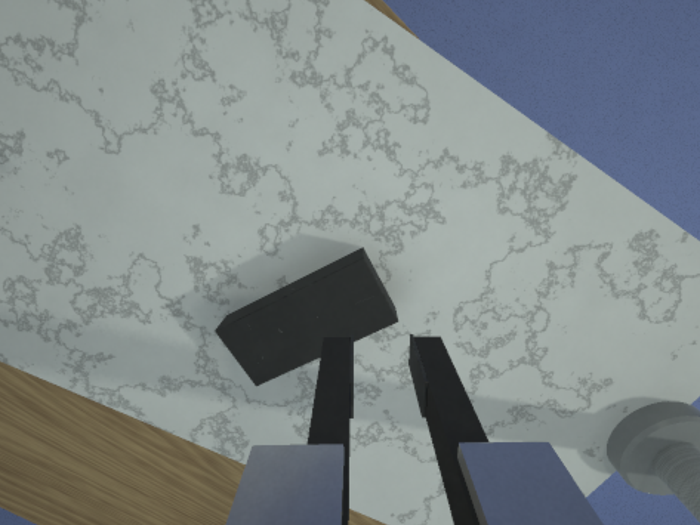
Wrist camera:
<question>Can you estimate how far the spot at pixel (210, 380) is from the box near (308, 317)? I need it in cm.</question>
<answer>Around 12.0 centimetres, point to point.</answer>
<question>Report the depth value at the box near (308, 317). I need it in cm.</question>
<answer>Estimated at 23.8 centimetres.</answer>
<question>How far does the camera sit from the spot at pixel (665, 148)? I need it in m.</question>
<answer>Around 0.916 metres.</answer>
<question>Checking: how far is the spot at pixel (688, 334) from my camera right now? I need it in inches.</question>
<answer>It's about 10.5 inches away.</answer>
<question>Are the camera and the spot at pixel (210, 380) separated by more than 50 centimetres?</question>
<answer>no</answer>
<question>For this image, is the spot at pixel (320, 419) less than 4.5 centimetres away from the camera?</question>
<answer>no</answer>
